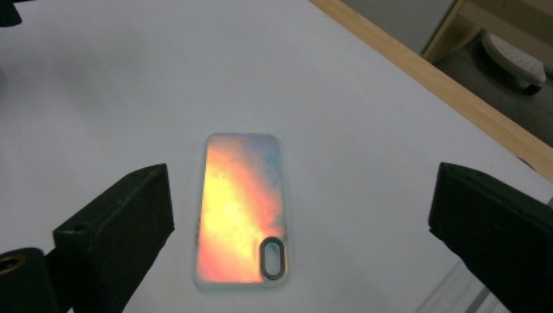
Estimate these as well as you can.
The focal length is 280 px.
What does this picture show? It shows a colourful phone case lying on a white table, with black gripper fingers on either side of the view.
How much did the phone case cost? The photo doesn't show what the phone case cost, so I can't tell.
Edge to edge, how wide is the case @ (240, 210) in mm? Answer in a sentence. From the image, the width of the case @ (240, 210) is estimated at 71 mm.
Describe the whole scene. A phone case with a shiny yellow, orange and bluish surface lies on a white tabletop with a wooden edge. The black fingers of a gripper reach in from the left and right sides. Beyond the table's edge, part of the floor and some pale furniture can be seen.
